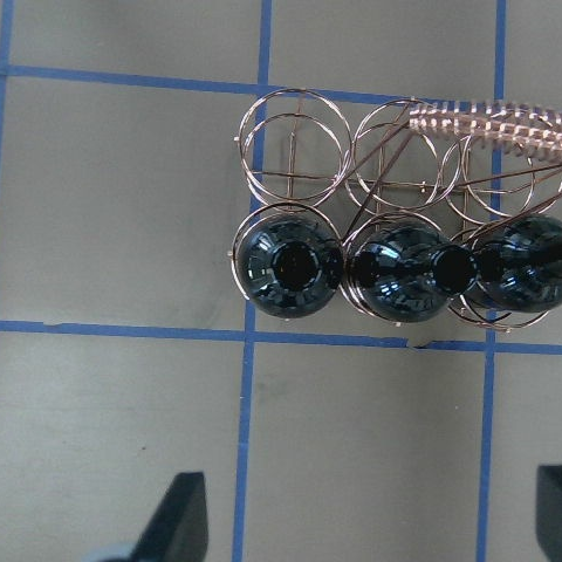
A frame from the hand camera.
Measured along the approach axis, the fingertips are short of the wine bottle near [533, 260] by 16.5 cm.
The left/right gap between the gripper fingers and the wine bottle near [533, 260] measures 10.9 cm to the right.
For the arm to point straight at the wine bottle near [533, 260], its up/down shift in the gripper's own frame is 5.6 cm up.
